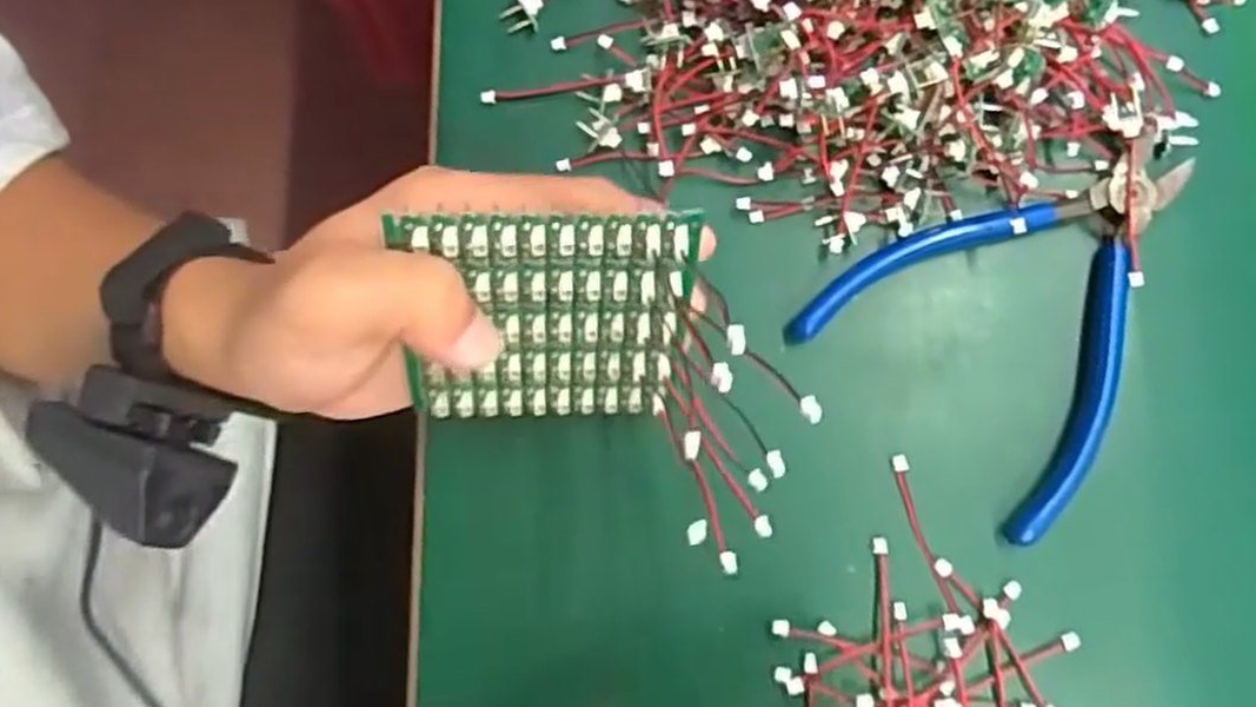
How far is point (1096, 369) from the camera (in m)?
0.31
